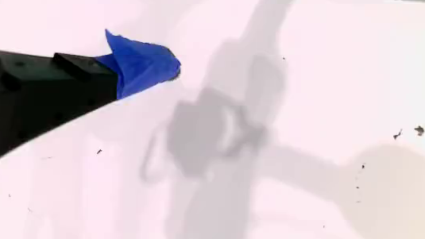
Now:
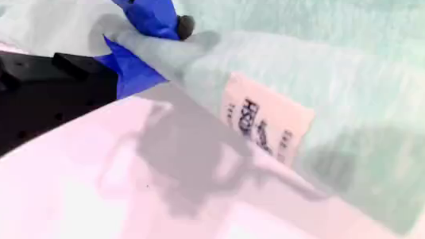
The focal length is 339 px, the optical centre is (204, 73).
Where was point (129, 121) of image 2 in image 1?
[254, 39]
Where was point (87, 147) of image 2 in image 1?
[205, 72]
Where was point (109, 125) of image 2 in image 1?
[228, 47]
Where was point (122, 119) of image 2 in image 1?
[245, 38]
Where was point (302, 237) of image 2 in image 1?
out of view
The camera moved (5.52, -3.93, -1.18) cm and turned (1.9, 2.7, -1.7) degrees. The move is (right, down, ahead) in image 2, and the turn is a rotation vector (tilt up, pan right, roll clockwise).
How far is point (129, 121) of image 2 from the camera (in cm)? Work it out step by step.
Same point in image 1: (254, 39)
Lens distortion: too large to triangulate
Estimated depth: about 17.6 cm
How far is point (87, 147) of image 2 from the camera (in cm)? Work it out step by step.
Same point in image 1: (205, 72)
Lens distortion: too large to triangulate
Estimated depth: about 18.7 cm
